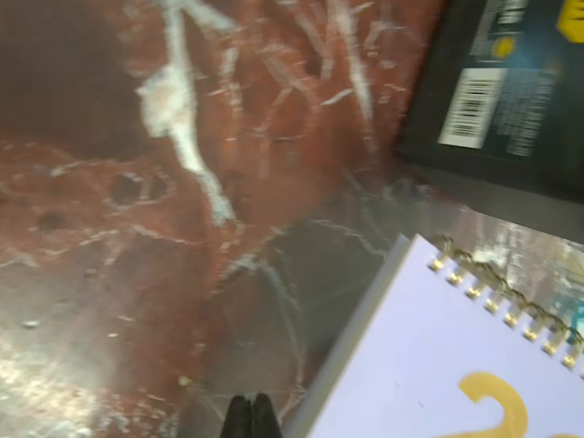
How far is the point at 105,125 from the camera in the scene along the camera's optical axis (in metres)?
0.122

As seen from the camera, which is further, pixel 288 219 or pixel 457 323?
pixel 288 219

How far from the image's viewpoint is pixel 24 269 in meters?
0.116

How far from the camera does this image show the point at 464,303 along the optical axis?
0.151 meters

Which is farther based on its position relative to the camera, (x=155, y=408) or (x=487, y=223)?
(x=487, y=223)

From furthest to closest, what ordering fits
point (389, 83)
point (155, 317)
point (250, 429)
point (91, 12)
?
point (389, 83) → point (155, 317) → point (91, 12) → point (250, 429)

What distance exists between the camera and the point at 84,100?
11.5 cm

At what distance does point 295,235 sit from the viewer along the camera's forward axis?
0.669 ft

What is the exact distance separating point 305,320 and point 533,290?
18.70 inches

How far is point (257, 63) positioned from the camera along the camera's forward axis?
158 mm

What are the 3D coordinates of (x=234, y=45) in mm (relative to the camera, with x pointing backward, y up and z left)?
(-148, 66, 24)

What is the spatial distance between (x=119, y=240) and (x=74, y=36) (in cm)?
6.7

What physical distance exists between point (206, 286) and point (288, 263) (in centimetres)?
5.1

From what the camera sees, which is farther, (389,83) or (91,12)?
(389,83)

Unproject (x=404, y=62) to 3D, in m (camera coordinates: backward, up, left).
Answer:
(-0.230, 0.087, -0.065)

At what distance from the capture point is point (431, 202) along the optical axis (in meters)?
0.301

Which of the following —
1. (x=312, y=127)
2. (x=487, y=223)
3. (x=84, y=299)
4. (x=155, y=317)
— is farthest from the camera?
(x=487, y=223)

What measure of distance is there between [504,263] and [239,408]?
44.1 centimetres

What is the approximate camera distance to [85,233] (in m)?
0.127

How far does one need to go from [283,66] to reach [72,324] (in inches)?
5.15

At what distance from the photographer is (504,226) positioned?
42.5cm

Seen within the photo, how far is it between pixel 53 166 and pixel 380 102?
0.175 metres

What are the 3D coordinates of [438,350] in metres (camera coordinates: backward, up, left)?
(-0.148, -0.044, -0.052)
